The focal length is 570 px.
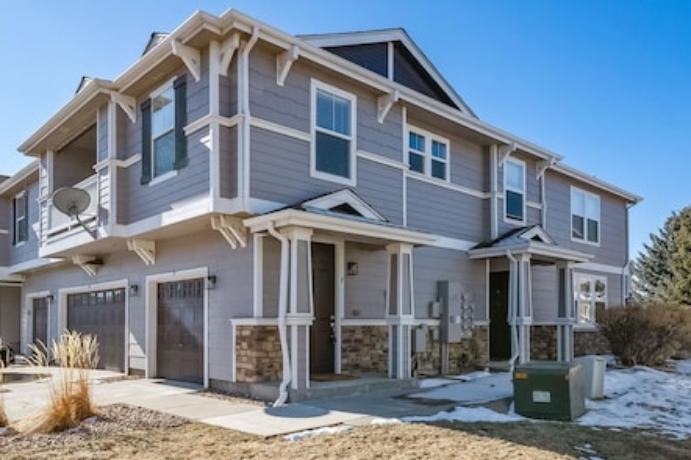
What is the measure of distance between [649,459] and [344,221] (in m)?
5.42

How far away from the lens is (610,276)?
19.1 meters

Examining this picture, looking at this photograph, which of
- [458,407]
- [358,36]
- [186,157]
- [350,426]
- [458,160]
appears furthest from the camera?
[458,160]

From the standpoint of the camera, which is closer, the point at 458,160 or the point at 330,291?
the point at 330,291

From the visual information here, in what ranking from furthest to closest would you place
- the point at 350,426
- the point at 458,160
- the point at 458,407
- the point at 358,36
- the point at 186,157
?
the point at 458,160 → the point at 358,36 → the point at 186,157 → the point at 458,407 → the point at 350,426

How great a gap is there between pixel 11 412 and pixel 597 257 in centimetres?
1689

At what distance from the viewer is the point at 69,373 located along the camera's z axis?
7.40m

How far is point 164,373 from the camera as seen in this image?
11.9 m

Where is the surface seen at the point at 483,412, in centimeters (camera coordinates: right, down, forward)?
(196, 258, 793)

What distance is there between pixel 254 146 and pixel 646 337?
10.8 m

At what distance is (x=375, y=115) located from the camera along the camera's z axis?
38.5 ft

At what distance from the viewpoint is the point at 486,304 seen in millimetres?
14314

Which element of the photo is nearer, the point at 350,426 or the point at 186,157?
the point at 350,426

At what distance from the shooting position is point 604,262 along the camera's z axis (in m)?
18.9

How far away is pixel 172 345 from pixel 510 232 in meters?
8.86

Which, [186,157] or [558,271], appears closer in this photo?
[186,157]

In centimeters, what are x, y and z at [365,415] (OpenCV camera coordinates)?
(27, 249, 757)

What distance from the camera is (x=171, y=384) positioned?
1111 centimetres

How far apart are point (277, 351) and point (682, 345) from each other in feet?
38.1

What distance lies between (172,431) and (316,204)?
4445 millimetres

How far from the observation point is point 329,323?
10847mm

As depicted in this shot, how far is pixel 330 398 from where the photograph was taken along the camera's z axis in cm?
894

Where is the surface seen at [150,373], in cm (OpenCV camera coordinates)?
(-411, 302, 1202)
